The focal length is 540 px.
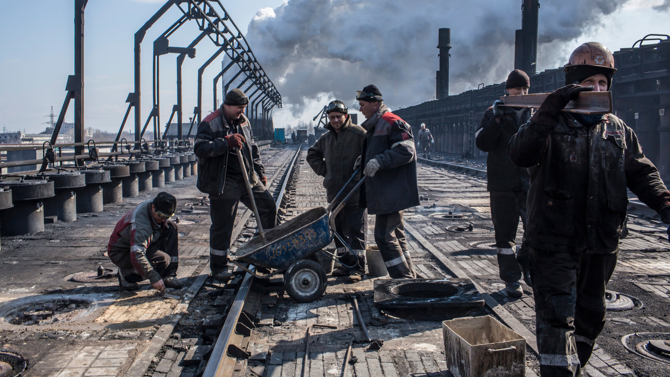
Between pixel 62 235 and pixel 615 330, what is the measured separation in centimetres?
766

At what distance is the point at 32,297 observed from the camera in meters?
4.99

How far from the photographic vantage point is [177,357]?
11.9ft

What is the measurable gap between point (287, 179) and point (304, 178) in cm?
266

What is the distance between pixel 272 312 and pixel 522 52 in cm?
2560

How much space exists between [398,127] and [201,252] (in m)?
3.39

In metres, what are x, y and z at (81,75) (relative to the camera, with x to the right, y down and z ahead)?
(-5.49, -2.45, 11.73)

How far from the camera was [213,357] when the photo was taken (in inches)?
130

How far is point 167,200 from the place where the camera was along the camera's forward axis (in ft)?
16.2

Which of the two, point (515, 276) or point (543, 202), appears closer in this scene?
point (543, 202)

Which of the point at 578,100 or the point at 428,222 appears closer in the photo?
the point at 578,100

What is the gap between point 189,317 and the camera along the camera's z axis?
14.5 ft

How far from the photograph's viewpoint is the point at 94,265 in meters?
6.41

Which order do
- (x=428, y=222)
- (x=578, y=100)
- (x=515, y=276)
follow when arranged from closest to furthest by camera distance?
(x=578, y=100)
(x=515, y=276)
(x=428, y=222)

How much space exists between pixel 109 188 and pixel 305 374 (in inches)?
400

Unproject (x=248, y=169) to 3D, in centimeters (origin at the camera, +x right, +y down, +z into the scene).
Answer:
(-91, -20, 571)

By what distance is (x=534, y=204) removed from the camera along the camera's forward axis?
9.48 ft

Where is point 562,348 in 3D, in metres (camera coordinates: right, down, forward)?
(1.11, 0.78, 2.64)

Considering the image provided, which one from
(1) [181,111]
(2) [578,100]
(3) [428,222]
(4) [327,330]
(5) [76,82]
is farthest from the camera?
(1) [181,111]

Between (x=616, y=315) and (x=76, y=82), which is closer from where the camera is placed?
(x=616, y=315)

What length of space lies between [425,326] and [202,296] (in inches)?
81.9

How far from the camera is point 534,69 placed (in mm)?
26781

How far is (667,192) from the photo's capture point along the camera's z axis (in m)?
2.76
